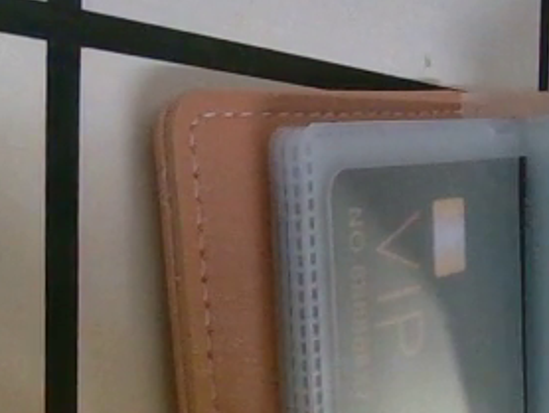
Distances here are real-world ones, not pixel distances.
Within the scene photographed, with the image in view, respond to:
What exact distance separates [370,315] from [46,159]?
4.7 cm

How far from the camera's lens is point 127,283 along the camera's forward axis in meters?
0.09

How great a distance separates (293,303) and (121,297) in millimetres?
21

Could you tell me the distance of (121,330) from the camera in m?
0.09

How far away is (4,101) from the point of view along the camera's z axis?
0.08 metres

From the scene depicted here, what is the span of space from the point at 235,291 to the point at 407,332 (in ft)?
0.10

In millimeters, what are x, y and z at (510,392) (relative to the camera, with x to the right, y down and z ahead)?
(41, 32, 133)

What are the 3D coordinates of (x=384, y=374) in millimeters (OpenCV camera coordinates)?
(15, 23, 107)

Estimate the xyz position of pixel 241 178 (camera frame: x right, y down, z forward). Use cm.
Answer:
(-0.4, -0.3, 9.5)

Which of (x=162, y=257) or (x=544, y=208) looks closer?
(x=162, y=257)

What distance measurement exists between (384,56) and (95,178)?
0.172 feet

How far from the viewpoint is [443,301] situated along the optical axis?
0.382 ft

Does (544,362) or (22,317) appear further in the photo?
(544,362)

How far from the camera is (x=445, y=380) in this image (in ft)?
0.39

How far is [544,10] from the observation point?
0.15 meters

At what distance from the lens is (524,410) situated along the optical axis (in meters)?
0.14

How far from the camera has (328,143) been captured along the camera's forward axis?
0.312ft

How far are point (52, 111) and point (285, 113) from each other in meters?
0.03

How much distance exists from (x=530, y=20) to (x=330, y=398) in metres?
0.09

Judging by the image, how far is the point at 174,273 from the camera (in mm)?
93
